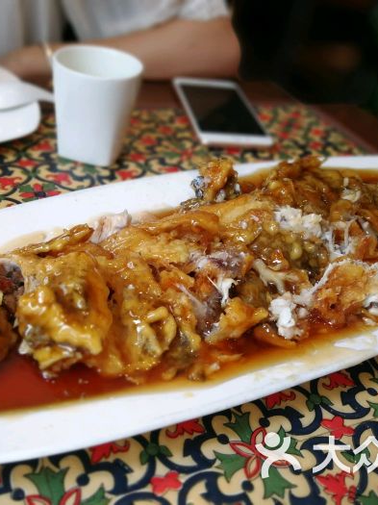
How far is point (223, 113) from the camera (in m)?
0.52
